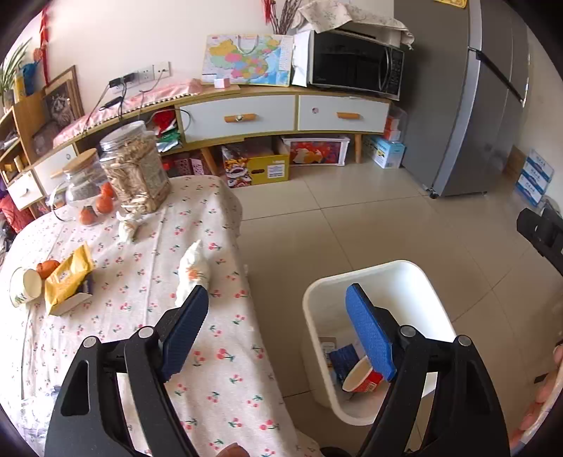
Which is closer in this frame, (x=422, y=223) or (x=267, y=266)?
(x=267, y=266)

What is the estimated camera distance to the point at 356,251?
0.69 m

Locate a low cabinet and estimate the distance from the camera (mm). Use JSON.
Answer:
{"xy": [282, 116], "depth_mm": 816}

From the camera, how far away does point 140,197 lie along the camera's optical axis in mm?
317

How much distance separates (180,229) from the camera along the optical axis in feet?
1.01

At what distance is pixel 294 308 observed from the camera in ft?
1.82

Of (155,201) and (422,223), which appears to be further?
(422,223)

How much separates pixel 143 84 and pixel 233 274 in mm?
1120

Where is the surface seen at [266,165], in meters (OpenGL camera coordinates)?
(-0.046, 0.282, -0.886)

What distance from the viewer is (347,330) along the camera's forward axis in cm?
45.8

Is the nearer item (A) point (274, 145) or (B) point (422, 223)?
(B) point (422, 223)

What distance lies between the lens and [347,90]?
2.583ft

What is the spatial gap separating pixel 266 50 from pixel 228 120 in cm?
41.4

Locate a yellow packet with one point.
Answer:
(67,278)

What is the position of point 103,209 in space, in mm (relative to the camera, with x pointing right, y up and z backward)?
(-344, 45, -327)

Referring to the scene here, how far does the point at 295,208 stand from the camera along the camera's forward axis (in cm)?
83.2

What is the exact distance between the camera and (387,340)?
6.7 cm

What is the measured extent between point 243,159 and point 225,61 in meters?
0.51

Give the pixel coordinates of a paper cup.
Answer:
(23, 287)

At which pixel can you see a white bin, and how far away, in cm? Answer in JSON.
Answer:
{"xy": [404, 293], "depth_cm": 34.4}

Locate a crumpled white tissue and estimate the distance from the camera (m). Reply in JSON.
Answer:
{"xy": [192, 271], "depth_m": 0.234}

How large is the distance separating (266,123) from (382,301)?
78.4 centimetres

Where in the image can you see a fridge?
(475, 98)
